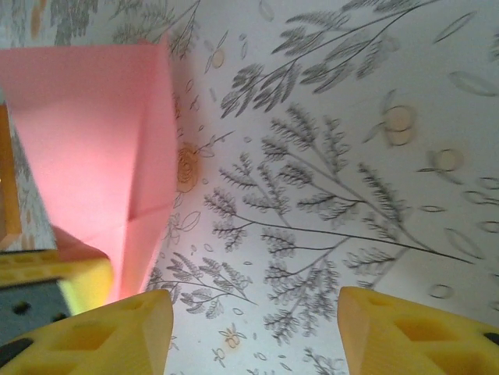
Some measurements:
**Euclidean distance, fingertips → the paper plane seen at x=86, y=140 in cm? No need to be exact. Digits only.**
13

